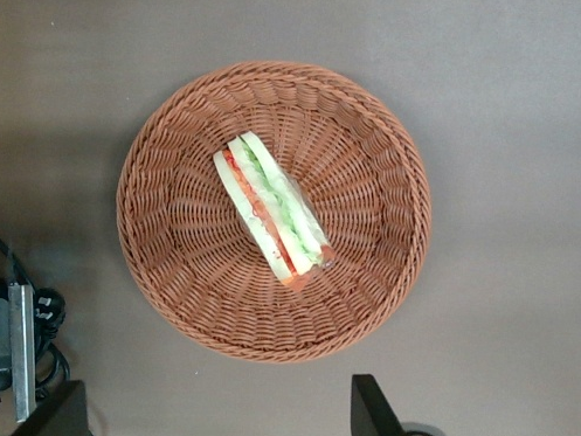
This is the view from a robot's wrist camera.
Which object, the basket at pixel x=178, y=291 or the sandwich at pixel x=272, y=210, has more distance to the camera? the basket
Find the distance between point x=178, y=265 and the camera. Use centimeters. 47.3 centimeters
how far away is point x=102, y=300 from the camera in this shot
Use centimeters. 50.6 centimeters
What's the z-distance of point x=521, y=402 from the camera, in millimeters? 545 millimeters
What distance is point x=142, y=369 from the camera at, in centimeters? 53.3 centimeters
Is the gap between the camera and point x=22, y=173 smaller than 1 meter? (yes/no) yes
